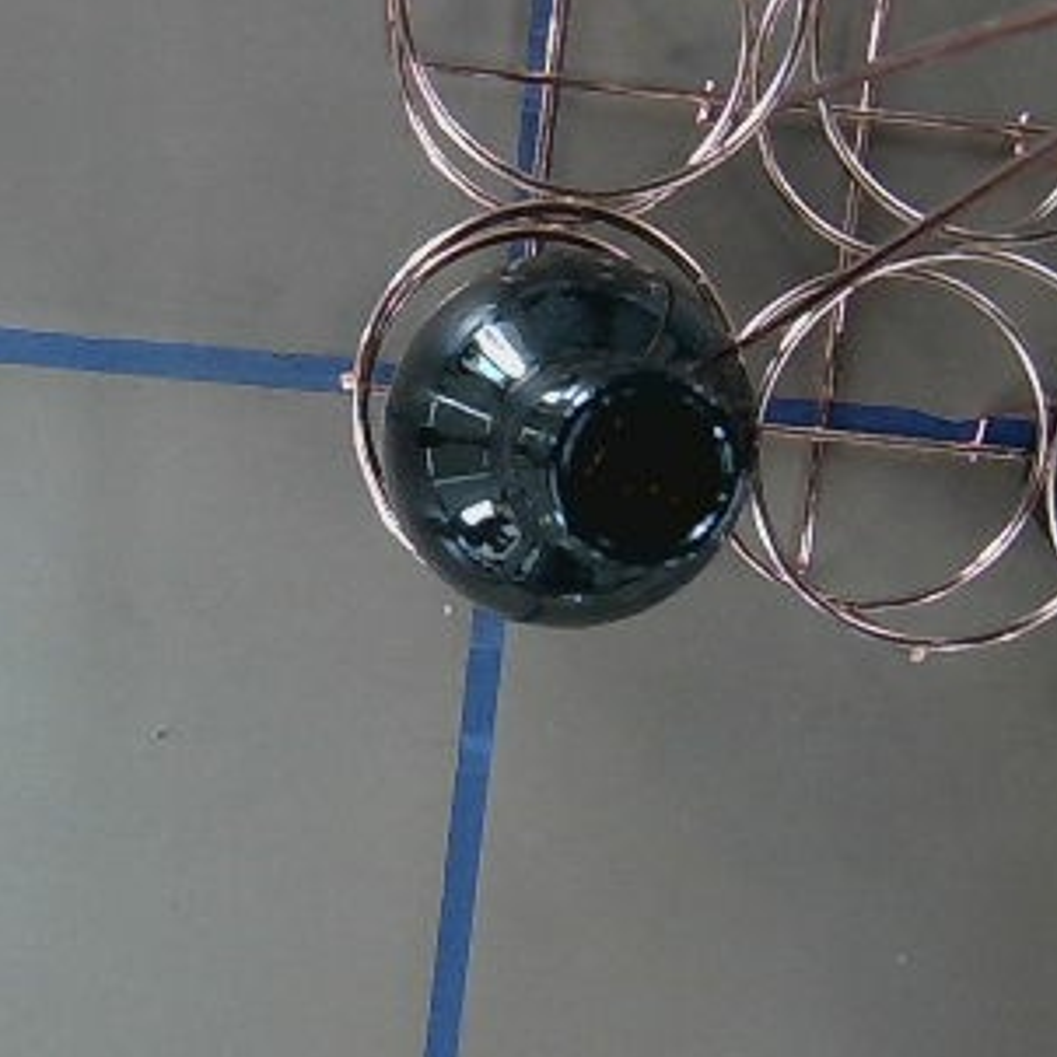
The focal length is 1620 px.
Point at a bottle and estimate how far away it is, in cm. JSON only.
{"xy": [568, 435], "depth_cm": 21.1}
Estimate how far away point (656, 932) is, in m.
0.488
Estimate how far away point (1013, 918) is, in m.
0.486
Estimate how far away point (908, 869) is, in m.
0.484
